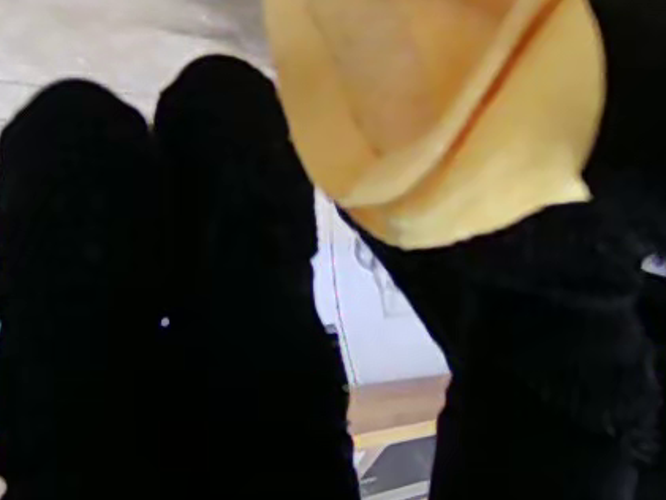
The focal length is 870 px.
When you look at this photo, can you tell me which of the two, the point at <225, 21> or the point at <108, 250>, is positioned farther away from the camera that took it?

point at <225, 21>

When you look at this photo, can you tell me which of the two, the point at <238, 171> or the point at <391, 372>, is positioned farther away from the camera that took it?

point at <391, 372>

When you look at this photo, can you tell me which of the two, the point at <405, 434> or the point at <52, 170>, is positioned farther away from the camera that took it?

point at <405, 434>

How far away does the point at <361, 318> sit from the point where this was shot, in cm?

65.8

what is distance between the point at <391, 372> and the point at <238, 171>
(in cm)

58.6

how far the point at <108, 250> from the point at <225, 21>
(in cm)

10.1

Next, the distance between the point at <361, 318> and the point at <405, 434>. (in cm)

9.1

